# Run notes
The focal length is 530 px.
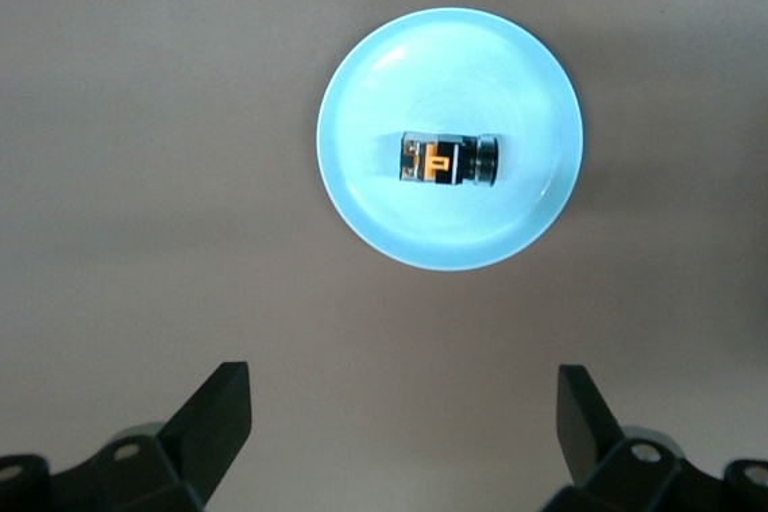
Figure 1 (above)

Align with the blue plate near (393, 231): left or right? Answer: left
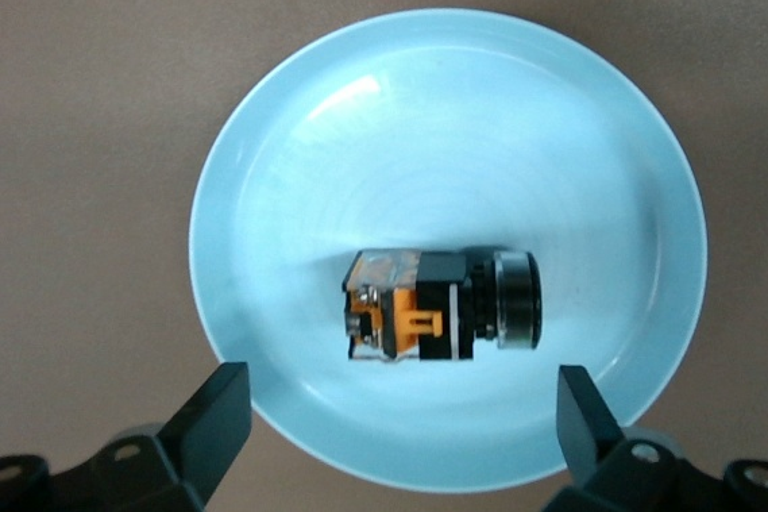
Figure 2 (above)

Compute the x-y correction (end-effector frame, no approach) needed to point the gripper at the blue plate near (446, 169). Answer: 0.5 inches right; 2.7 inches up
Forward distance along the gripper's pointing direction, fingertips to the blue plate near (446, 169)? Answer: approximately 1.4 inches
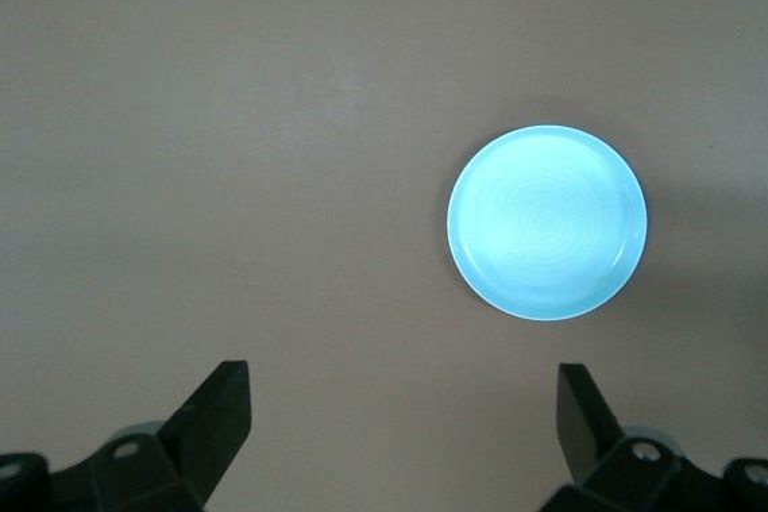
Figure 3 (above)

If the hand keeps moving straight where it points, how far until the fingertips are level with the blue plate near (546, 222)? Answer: approximately 13.5 inches
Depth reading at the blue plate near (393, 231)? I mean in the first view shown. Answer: approximately 15.6 inches
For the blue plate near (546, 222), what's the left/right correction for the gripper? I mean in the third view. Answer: 4.6 inches right
